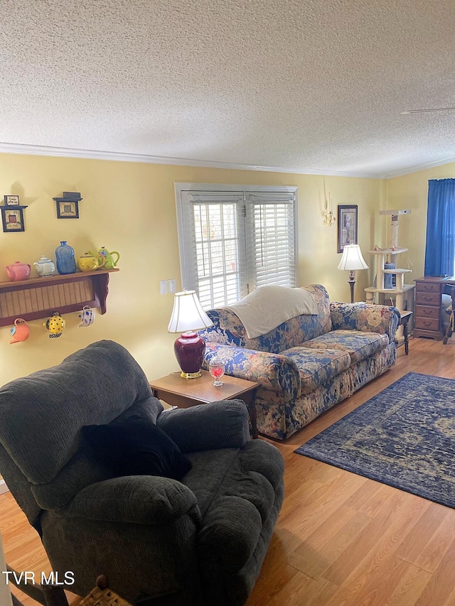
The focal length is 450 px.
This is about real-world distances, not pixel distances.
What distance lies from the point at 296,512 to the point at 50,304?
1.95 meters

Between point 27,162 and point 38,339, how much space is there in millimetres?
1114

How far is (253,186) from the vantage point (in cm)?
451

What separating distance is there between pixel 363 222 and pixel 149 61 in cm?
510

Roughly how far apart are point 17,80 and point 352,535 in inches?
107

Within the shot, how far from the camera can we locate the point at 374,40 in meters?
2.14

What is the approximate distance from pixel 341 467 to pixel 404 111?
2654 millimetres

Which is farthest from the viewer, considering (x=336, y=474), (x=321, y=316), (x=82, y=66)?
(x=321, y=316)

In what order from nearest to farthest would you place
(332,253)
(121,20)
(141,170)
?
1. (121,20)
2. (141,170)
3. (332,253)

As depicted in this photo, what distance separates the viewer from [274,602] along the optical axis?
1.97 meters

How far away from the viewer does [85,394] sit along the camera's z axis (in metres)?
2.05

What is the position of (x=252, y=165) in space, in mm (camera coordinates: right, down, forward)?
(249, -1359, 4457)

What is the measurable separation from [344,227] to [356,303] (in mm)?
1440

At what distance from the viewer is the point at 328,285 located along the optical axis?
5.92 m

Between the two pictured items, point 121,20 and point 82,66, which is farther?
point 82,66

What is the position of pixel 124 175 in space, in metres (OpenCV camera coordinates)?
(-0.77, -0.95, 3.37)

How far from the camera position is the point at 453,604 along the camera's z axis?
1.91 meters

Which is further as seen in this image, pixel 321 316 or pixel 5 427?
pixel 321 316

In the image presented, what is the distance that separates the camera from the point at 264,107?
2891 mm

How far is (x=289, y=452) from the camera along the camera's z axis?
321cm

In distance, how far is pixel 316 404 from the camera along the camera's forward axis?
12.1 feet

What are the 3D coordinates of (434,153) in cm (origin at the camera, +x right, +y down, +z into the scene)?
(250, -182, 548)

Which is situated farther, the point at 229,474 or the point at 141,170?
the point at 141,170
